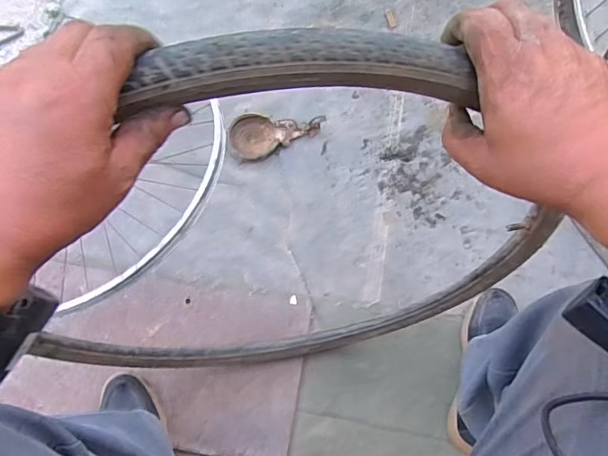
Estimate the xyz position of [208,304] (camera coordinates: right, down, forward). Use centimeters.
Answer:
(-17.0, 13.6, 83.8)

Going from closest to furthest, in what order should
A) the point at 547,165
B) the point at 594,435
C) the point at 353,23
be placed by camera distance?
the point at 547,165 → the point at 594,435 → the point at 353,23

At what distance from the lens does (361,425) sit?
77.5 cm

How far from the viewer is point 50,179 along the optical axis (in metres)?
0.226

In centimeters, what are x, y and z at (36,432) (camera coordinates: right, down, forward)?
(-23.5, 17.9, 41.5)

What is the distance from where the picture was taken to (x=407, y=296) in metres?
0.842

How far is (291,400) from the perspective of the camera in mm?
788

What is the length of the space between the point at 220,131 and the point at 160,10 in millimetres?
468

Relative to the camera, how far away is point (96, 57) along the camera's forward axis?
23.3 centimetres

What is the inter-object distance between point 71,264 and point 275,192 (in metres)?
0.386

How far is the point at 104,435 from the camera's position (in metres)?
0.574

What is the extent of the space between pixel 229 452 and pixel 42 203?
2.115 feet

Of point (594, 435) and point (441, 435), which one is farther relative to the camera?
point (441, 435)

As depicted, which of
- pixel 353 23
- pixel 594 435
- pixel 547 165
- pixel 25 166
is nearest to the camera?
pixel 25 166

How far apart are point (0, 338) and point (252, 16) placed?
39.49 inches

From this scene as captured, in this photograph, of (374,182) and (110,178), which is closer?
(110,178)

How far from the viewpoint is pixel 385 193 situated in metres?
0.928

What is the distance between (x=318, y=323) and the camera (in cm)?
82.7

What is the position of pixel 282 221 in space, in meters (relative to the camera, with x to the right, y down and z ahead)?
(-0.040, -0.012, 0.897)

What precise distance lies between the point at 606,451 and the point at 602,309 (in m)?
0.113

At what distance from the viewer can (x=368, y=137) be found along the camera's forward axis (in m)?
0.975

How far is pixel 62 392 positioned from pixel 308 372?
40.8 cm

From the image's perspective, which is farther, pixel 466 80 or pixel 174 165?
pixel 174 165
